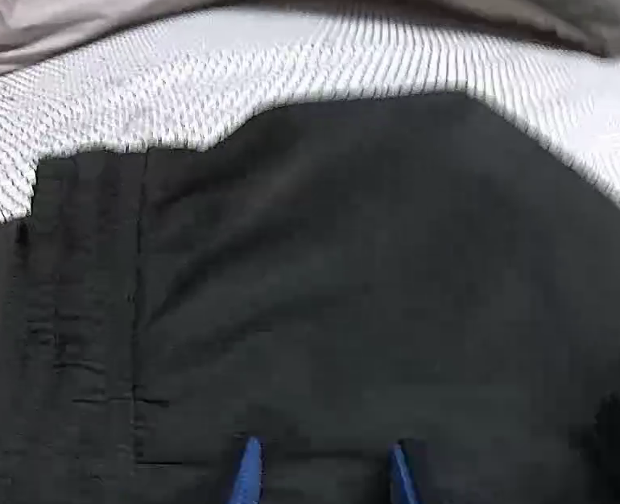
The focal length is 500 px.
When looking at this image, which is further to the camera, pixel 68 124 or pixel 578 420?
pixel 68 124

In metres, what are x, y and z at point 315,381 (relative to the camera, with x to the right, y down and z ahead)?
(0.002, 0.039, 0.146)

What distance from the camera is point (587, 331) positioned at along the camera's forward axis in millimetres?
164

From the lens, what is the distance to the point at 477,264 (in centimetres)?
18.6

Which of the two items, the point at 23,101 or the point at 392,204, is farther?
the point at 23,101

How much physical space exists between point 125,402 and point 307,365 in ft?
0.187

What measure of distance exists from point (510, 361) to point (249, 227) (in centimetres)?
10.7

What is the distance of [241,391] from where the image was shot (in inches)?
5.54

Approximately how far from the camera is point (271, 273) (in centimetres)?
17.3

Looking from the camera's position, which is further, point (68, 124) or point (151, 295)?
point (68, 124)

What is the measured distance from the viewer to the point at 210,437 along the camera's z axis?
12.7 centimetres

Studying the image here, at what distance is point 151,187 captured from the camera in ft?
0.645

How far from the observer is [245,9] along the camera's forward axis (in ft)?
1.825

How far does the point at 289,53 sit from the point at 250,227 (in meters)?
0.312

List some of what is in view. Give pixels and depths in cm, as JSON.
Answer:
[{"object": "folded pants", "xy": [337, 270], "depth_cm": 17.8}]

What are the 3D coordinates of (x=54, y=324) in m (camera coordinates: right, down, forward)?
(-0.086, 0.022, 0.150)

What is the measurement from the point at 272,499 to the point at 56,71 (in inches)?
18.44

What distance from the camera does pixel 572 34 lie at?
51.9 centimetres
